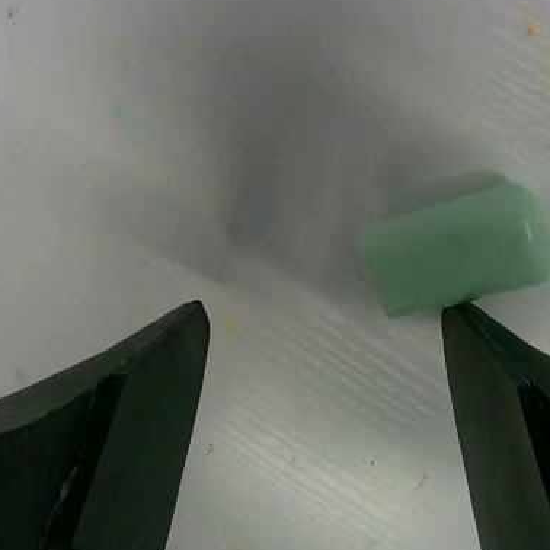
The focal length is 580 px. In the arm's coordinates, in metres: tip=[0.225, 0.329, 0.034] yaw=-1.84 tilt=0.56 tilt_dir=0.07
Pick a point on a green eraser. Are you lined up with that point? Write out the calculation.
Green eraser: at (456, 248)
Where the gripper would land: (331, 300)
Offset right in the picture ≈ 0.032 m
Offset up in the picture ≈ 0.019 m
Picture right, in the arm's axes = (cos(yaw), sin(yaw)) = (cos(-1.84), sin(-1.84)) = (-0.266, -0.964)
Picture up, in the arm's axes = (-sin(yaw), cos(yaw)) = (0.964, -0.266)
Move = offset right * picture right + offset up * picture up = 0.032 * (-0.266, -0.964) + 0.019 * (0.964, -0.266) = (0.010, -0.036) m
New position = tip + move = (0.225, 0.329) + (0.010, -0.036) = (0.235, 0.293) m
Length of the move = sqrt(0.010^2 + (-0.036)^2) = 0.037 m
Lined up (within 0.02 m)? 0.037 >= 0.02, so no
